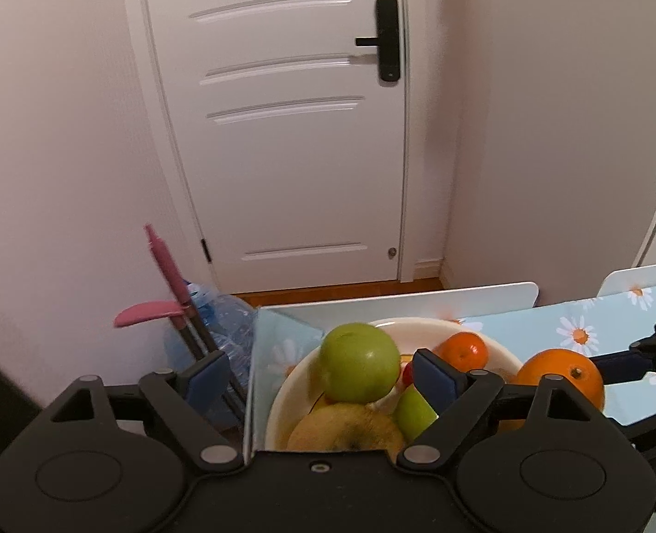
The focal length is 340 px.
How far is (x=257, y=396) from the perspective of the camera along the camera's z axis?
0.221 metres

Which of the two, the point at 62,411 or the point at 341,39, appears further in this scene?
the point at 341,39

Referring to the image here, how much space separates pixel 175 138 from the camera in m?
1.006

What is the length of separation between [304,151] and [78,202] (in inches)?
28.04

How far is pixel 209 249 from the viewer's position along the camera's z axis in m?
1.300

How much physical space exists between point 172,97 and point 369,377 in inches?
42.27

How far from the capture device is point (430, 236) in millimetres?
1338

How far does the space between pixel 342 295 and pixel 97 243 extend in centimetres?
97.5

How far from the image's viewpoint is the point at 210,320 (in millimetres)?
802

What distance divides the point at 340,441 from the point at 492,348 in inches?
5.87

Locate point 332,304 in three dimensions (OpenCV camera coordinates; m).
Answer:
(0.004, 0.032, 0.291)

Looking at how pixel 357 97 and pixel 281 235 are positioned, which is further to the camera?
pixel 281 235

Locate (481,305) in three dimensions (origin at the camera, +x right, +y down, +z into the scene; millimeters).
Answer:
(145, 36, 303)

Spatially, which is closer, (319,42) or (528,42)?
(528,42)

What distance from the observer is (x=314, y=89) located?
95.5 centimetres

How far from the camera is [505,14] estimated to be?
588 mm

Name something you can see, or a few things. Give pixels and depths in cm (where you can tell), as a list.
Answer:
- big orange (558, 361): 14.6 cm
- white bowl (422, 325): 27.1 cm
- water bottle (227, 316)
- green apple (357, 362): 19.4 cm

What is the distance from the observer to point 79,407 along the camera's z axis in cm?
7.3
